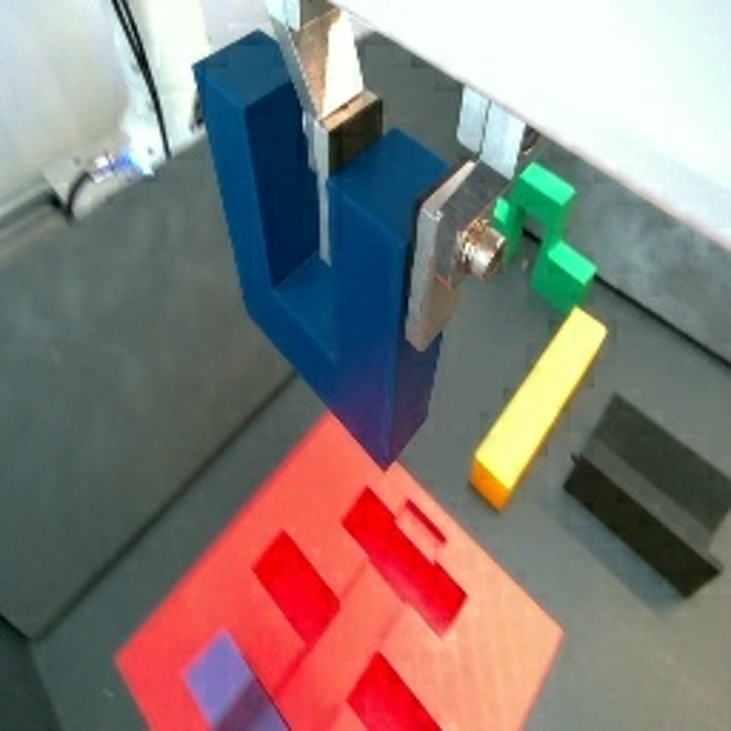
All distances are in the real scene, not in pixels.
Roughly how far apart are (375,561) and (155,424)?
22.6cm

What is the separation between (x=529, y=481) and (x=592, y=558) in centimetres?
7.4

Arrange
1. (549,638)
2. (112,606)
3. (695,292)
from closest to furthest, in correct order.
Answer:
(549,638) < (112,606) < (695,292)

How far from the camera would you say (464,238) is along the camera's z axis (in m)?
0.12

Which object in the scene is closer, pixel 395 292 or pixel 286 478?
pixel 395 292

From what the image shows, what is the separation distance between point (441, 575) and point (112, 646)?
28.2cm

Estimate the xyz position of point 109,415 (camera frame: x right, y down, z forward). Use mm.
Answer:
(-222, 31, 399)

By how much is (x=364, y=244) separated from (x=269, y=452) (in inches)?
13.54

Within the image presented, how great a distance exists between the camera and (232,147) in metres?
0.18

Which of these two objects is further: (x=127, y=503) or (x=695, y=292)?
(x=695, y=292)

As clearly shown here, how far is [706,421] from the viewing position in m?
0.47

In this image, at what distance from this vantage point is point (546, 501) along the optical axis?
430mm

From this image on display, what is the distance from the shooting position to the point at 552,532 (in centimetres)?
41.6

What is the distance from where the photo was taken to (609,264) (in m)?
0.57

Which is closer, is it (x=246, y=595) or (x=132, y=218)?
(x=246, y=595)

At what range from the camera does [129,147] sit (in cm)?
59.5

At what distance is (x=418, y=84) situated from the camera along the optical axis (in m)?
0.71

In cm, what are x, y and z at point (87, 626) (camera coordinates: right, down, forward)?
(-23.2, 16.7, 38.1)

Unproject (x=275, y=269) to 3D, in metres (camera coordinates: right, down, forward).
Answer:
(-0.038, -0.035, 0.211)

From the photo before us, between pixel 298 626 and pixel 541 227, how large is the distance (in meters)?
0.48

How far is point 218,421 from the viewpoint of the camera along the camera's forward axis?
454 millimetres

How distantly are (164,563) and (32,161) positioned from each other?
0.61 m

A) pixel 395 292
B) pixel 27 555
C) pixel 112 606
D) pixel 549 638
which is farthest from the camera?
pixel 112 606
